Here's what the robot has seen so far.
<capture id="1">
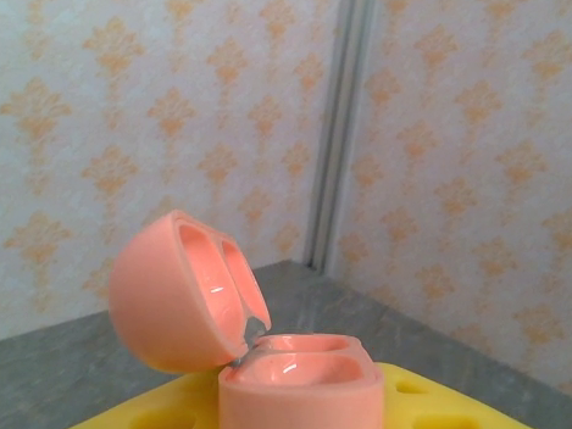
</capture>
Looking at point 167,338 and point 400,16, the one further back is point 400,16.
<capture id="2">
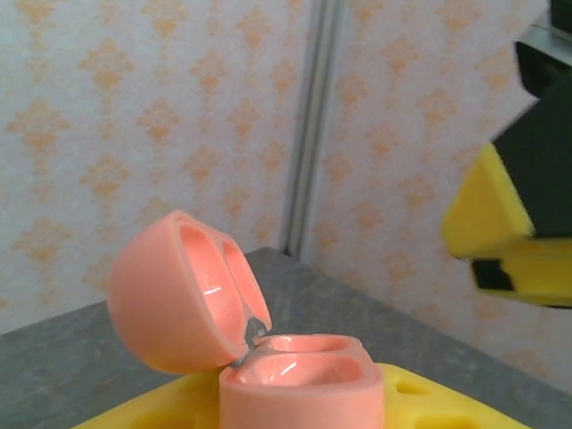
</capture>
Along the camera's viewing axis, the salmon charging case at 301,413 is 51 millimetres out.
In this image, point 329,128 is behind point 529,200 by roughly 631 millimetres.
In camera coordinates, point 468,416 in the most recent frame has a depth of 68 millimetres.
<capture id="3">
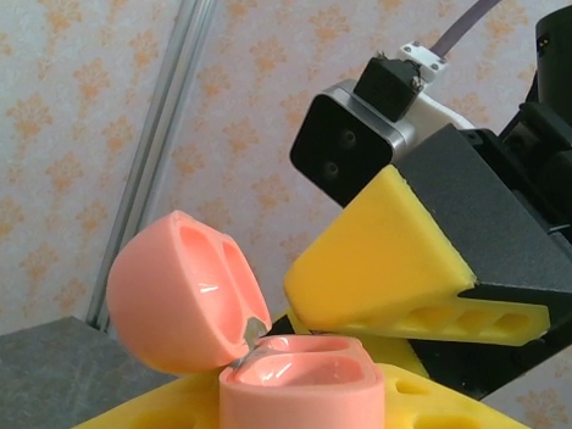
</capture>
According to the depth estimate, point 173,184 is 734 millimetres from the camera.
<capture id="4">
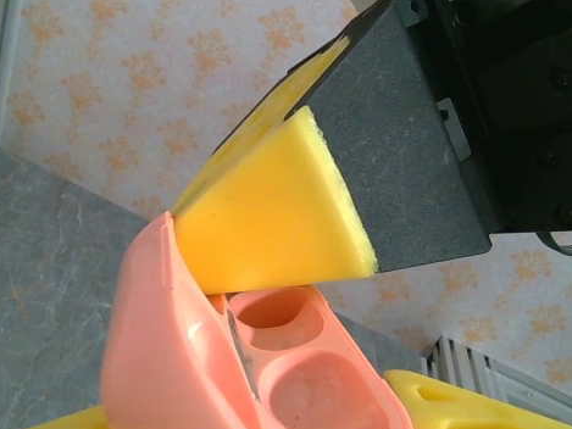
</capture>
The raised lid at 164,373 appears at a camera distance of 57 millimetres.
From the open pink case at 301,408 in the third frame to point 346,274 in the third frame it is 57 millimetres.
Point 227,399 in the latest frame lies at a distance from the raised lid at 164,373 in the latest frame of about 9 millimetres.
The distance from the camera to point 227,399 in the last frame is 61 millimetres.
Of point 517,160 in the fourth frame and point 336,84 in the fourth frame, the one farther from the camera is point 517,160 in the fourth frame.
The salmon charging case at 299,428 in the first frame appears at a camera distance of 51 millimetres.
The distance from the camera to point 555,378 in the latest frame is 688 millimetres.
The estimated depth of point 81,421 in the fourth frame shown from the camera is 72 millimetres.
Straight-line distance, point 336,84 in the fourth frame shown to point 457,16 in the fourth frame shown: 48 millimetres.
